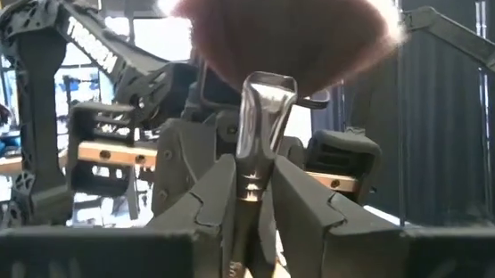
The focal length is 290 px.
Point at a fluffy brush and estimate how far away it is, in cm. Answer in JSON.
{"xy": [296, 22], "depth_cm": 9.4}
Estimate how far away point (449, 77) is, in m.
1.675
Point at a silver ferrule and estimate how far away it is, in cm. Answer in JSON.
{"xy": [268, 87], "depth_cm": 9.3}
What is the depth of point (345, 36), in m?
0.094
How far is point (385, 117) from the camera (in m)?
2.124
